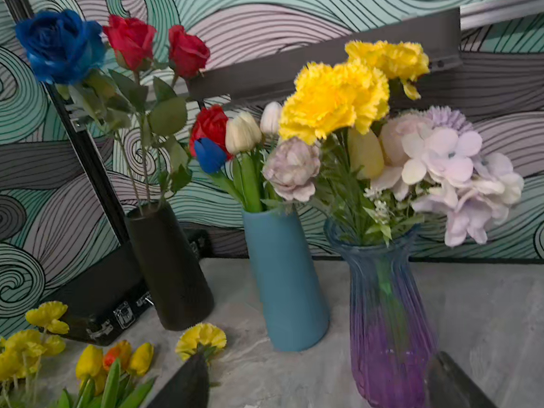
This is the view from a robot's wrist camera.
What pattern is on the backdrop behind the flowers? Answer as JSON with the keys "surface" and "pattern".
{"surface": "backdrop", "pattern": "swirling wavy lines"}
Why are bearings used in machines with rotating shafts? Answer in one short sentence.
Bearings support the shaft and reduce friction so it can turn smoothly.
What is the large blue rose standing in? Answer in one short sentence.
The blue rose is standing in the black vase on the left.
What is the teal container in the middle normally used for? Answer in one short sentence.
It is a vase, normally used for holding and displaying flowers.
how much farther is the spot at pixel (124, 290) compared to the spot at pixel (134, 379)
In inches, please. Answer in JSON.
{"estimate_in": 5.2}
